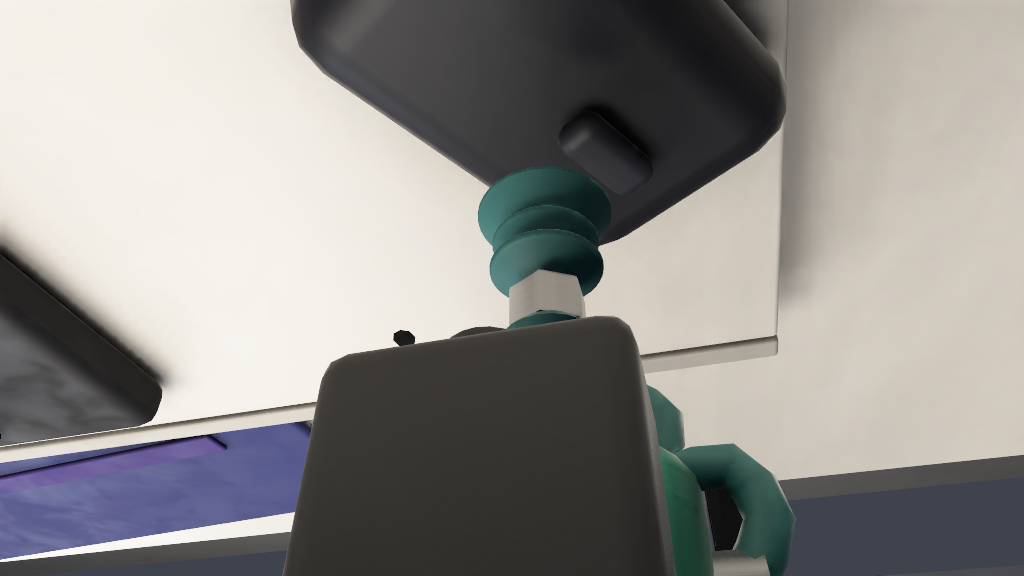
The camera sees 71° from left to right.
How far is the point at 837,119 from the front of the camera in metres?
0.241

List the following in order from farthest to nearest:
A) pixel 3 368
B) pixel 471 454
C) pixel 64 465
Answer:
pixel 64 465 > pixel 3 368 > pixel 471 454

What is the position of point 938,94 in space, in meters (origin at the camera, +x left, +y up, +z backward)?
(-0.138, 0.063, -0.233)

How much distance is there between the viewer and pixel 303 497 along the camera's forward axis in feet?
0.207

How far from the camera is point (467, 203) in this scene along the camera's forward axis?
0.234 m

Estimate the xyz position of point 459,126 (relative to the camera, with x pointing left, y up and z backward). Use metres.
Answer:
(0.012, 0.038, -0.170)

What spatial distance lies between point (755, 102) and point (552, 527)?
140mm

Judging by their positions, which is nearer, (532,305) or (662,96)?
(532,305)

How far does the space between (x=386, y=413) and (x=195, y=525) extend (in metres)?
0.511

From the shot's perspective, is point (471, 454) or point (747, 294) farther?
point (747, 294)

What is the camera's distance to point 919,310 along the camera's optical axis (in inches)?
12.72

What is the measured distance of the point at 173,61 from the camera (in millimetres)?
193

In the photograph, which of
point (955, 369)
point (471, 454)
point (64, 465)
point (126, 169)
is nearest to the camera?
point (471, 454)

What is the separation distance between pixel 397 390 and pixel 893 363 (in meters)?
0.353

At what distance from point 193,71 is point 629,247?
0.146 m

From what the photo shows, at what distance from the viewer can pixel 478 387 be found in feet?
0.213

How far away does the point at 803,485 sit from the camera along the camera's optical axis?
7.413ft

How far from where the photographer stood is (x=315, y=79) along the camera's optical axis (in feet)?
0.646

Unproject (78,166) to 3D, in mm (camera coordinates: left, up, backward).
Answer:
(133, 37, -221)

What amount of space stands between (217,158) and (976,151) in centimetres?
25.5

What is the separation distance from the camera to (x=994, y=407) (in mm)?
391

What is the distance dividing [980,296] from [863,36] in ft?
0.528

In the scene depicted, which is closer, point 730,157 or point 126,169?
point 730,157
